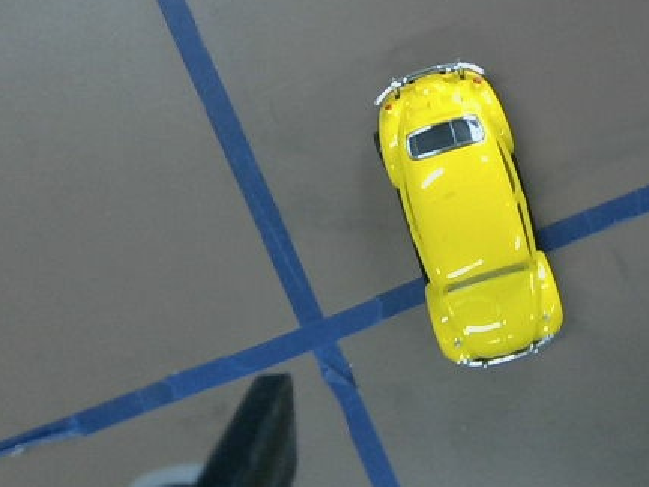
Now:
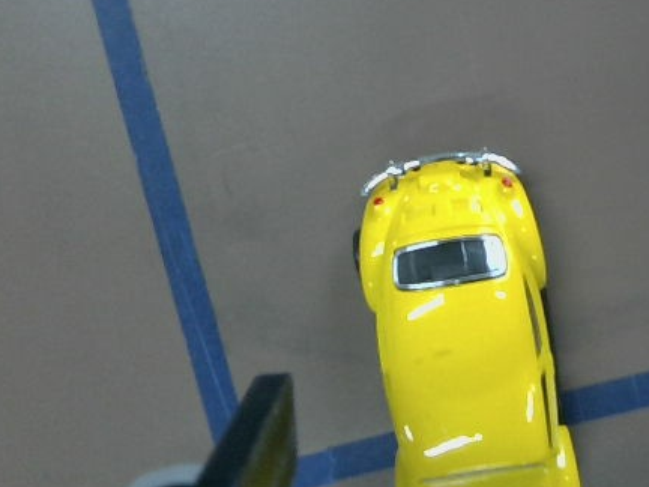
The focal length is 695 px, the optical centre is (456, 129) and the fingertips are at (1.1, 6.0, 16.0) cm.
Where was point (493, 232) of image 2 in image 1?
[471, 113]
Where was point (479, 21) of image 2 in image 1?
out of view
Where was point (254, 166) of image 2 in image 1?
[293, 99]
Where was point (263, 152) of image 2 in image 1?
[298, 88]
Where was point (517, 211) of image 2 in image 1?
[487, 99]
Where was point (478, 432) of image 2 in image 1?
[480, 251]
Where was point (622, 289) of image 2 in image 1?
[568, 150]
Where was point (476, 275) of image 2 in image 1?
[464, 142]
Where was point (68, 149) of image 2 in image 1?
[152, 107]
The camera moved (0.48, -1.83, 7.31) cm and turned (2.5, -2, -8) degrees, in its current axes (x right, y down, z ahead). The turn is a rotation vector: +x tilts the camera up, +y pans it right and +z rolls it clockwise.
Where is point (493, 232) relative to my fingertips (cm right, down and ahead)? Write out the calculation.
Same point in image 1: (471, 113)
Lens distortion: small
With the camera's turn undone = (471, 113) rotated by (-2.5, 2, 8) degrees = (495, 147)
Parallax in y = 147 - 232 = -85 px
Pixels from centre = 147 - 129 = 18 px
Depth = (focal length * move down - pixels from centre * move ahead) / parallax = (695 * (-1.83) - 18 * 7.31) / (-85) = (-1271.85 - 131.58) / (-85) = -1403.43 / (-85) = 16.5 cm
Right of the camera = (x - centre x) * depth / focal length = (493 - 456) * 16.5 / 695 = 0.9 cm
Down from the camera = (y - centre y) * depth / focal length = (232 - 129) * 16.5 / 695 = 2.4 cm
Offset = (right, down, depth) - fingertips = (0.9, 2.4, 16.5) - (1.1, 6.0, 16.0) = (-0.2, -3.6, 0.5) cm
Between the fingers? no
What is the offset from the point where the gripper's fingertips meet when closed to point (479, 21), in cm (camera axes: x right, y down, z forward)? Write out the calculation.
Same point in image 1: out of view, so can't triangulate
Depth by eye ~ 19.0 cm
Right of the camera = (x - centre x) * depth / focal length = (479 - 456) * 19.0 / 695 = 0.6 cm
Down from the camera = (y - centre y) * depth / focal length = (21 - 129) * 19.0 / 695 = -3.0 cm
Offset = (right, down, depth) - fingertips = (0.6, -3.0, 19.0) - (1.1, 6.0, 16.0) = (-0.5, -9.0, 3.0) cm
Between the fingers? no
